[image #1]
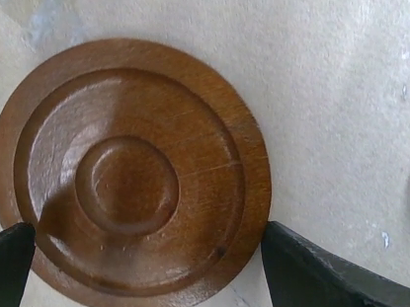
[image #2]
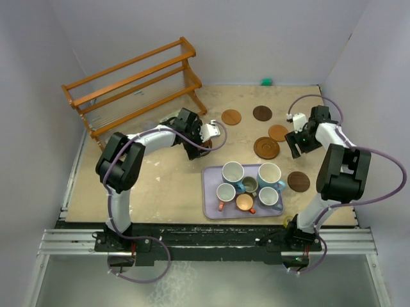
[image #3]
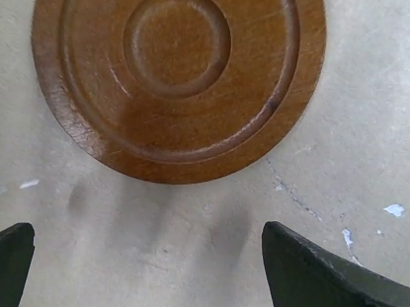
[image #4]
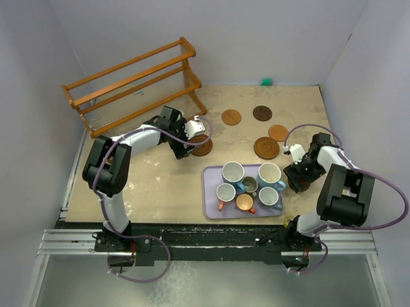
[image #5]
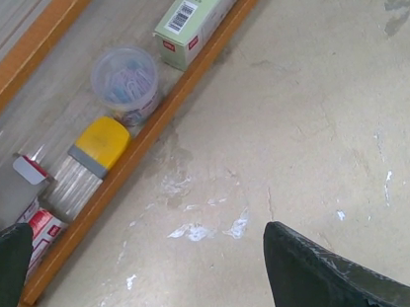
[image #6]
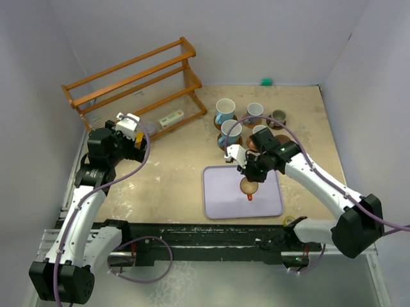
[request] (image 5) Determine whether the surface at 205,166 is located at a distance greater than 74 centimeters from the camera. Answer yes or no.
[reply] No.
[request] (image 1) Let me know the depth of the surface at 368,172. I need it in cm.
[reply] 14.7 centimeters, roughly.
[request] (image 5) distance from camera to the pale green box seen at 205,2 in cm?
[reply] Maybe 34.9 centimeters.
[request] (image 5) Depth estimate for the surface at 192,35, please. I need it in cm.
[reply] Estimated at 34.3 centimeters.
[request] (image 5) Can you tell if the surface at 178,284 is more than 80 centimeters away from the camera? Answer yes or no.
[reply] No.
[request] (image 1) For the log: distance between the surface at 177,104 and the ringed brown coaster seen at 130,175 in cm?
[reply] Estimated: 3.2 centimeters.
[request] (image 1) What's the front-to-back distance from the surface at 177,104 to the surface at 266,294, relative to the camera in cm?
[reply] 2.2 centimeters, approximately.
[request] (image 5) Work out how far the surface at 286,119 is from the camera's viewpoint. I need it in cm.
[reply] It's about 37.1 centimeters away.
